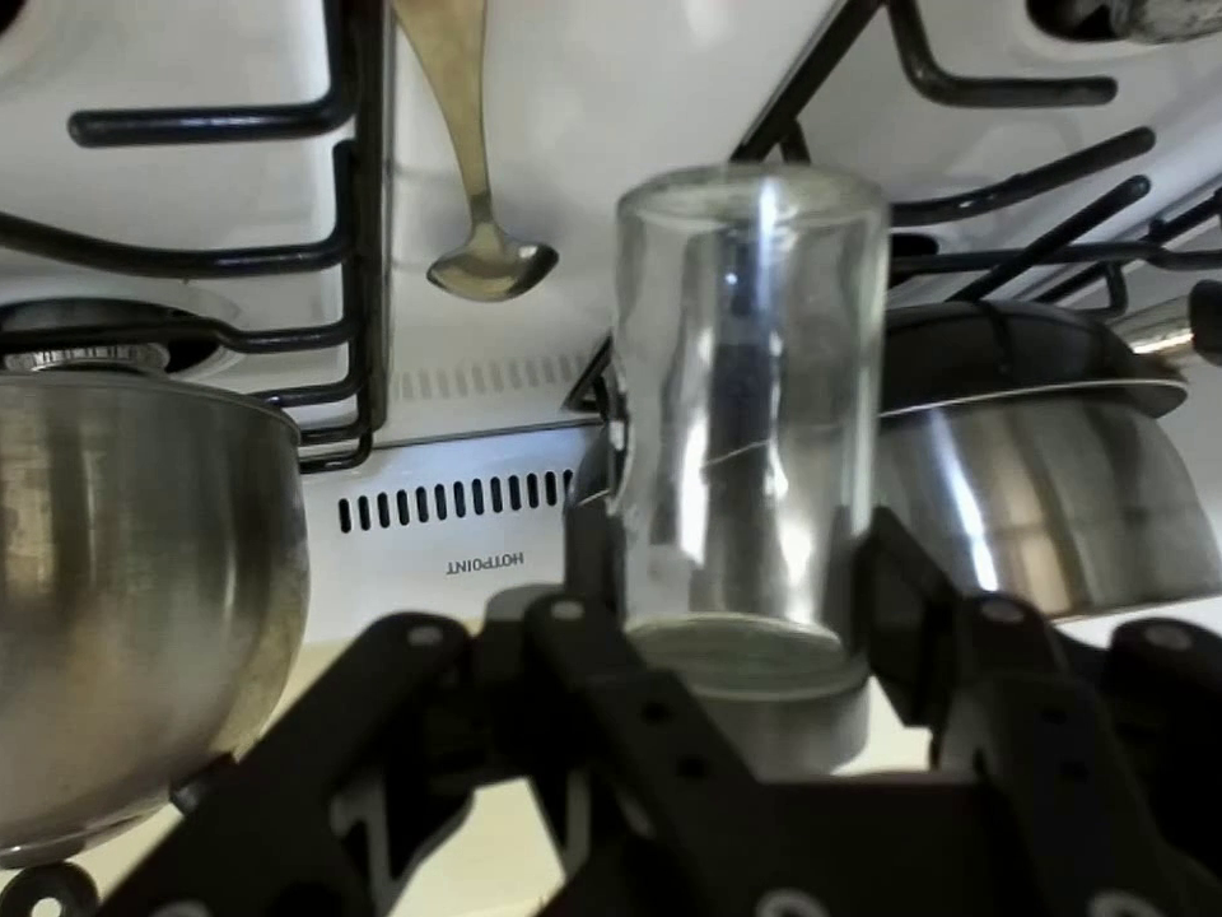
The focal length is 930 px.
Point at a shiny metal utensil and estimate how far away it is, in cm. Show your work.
Pixel: (21, 564)
Edges: (19, 375), (19, 864)
Size in the image = 864 - 375 = 489 px
True size ≈ 14.9 cm
Depth = focal length · true size / size in the image = 930 · 14.9 / 489 = 28.3 cm
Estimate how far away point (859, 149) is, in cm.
28.5
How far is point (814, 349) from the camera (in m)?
0.14
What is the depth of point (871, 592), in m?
0.15
